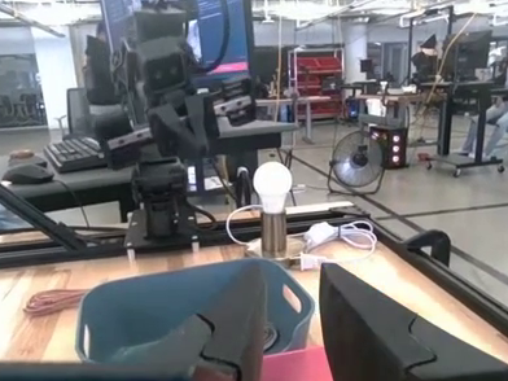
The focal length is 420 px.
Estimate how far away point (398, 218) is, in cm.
317.2
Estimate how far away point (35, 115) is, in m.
4.16
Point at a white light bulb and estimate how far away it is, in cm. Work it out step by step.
Pixel: (274, 178)
Endpoints: (272, 162), (272, 213)
Apparent size = 213 − 162 = 51 px
Real size ≈ 7.5 cm
Depth = focal length × real size ÷ apparent size = 420 × 7.5 ÷ 51 = 61.8 cm
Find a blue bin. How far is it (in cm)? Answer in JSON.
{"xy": [136, 307], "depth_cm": 45.0}
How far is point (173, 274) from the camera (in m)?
0.46
